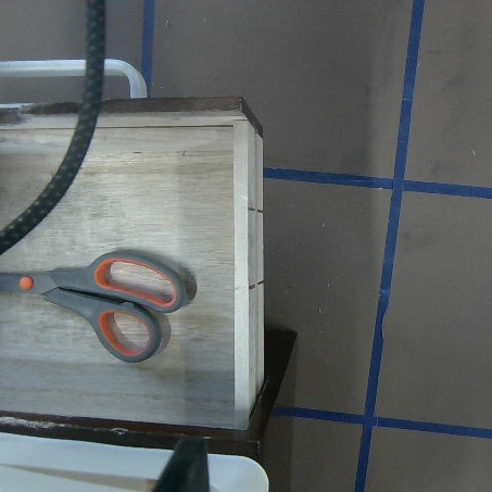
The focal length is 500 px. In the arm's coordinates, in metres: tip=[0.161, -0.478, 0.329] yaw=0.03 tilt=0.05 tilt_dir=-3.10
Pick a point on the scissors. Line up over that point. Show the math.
Scissors: at (116, 292)
Where the gripper would land: (352, 285)
Error right in the picture ≈ -0.174 m
Error up in the picture ≈ 0.017 m
Picture right, in the arm's axes = (cos(yaw), sin(yaw)) = (cos(0.03), sin(0.03)) = (1.000, 0.030)
Picture up, in the arm's axes = (-sin(yaw), cos(yaw)) = (-0.030, 1.000)
Move = error right × picture right + error up × picture up = -0.174 × (1.000, 0.030) + 0.017 × (-0.030, 1.000) = (-0.175, 0.012) m
Goal = tip + move = (0.161, -0.478) + (-0.175, 0.012) = (-0.014, -0.466) m
Length of the move = √((-0.175)² + 0.012²) = 0.175 m
Already lined up (within 0.02 m)? 0.175 ≥ 0.02, so no
